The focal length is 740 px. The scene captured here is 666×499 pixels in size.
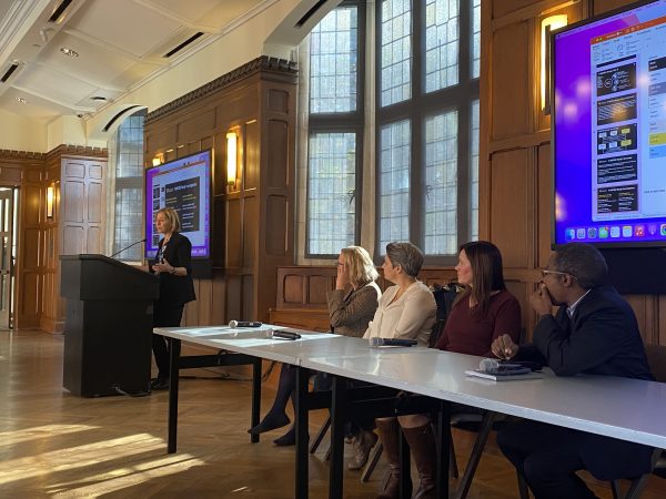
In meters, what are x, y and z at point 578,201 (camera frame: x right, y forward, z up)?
(1.07, 3.21, 0.21)

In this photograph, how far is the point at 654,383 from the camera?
2.10m

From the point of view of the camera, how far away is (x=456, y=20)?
6.00m

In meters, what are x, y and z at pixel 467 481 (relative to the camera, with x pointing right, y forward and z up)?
(0.50, 2.72, -0.86)

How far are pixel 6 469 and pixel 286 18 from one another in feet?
13.4

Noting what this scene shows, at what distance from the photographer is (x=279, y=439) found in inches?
159

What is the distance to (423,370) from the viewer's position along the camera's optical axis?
2.25 m

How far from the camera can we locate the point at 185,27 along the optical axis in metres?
6.97

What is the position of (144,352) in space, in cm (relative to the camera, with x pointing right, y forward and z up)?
(-142, 556, -77)

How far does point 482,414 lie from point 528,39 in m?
1.98

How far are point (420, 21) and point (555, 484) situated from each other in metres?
5.00

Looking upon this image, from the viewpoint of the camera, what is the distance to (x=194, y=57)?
25.3 feet

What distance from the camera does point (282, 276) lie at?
6.41m

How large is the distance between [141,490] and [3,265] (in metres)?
9.78

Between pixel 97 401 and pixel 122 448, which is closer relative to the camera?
pixel 122 448

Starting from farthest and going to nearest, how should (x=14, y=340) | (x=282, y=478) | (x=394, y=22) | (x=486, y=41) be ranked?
(x=14, y=340) → (x=394, y=22) → (x=486, y=41) → (x=282, y=478)

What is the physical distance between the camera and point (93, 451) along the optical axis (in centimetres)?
388

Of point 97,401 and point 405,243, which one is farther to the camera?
point 97,401

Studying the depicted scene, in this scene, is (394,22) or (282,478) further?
(394,22)

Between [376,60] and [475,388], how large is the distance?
537 cm

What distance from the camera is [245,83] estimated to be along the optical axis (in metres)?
6.69

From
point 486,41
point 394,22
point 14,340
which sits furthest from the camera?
point 14,340

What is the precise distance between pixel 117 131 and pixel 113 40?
4181 mm
